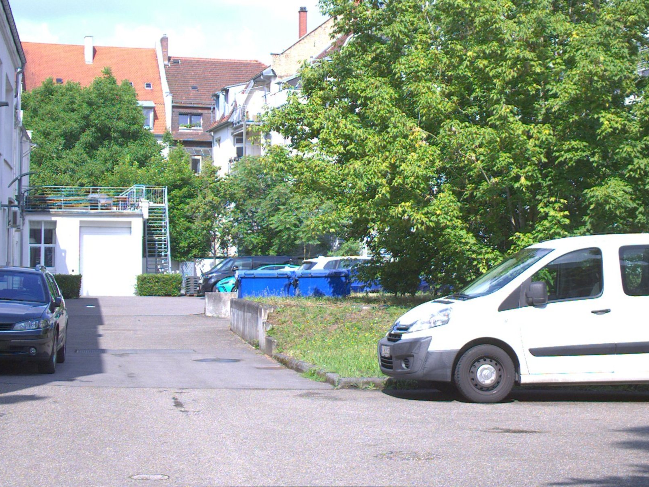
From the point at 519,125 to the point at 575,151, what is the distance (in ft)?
3.47

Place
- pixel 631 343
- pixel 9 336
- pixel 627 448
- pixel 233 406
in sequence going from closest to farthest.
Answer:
pixel 627 448 → pixel 233 406 → pixel 631 343 → pixel 9 336

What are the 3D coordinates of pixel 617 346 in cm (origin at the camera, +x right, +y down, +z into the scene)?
(332, 116, 1584)

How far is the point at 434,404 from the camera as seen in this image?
14.9 metres

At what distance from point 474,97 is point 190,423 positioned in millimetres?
15561

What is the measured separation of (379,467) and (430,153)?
1408 cm

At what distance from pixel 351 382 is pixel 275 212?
184ft

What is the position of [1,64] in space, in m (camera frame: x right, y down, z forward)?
(-8.55, -4.70, 36.59)

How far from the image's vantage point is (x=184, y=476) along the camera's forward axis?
9.21 meters

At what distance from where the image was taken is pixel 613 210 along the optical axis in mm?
23687

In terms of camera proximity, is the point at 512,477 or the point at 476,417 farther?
the point at 476,417

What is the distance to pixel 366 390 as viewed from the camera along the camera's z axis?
16.8 meters

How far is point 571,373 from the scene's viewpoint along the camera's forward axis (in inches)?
623

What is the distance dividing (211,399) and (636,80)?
1468 centimetres

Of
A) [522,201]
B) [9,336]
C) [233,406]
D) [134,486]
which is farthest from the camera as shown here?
[522,201]

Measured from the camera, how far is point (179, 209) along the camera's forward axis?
75246 millimetres

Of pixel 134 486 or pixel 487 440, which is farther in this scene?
pixel 487 440

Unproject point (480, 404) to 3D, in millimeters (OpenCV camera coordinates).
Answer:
(1658, 1705, 14810)

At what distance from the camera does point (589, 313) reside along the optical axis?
1587 centimetres

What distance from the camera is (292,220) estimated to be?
71503 millimetres

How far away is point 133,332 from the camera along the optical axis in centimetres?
3093

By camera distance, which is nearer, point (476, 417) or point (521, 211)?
point (476, 417)

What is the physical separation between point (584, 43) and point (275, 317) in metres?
7.27
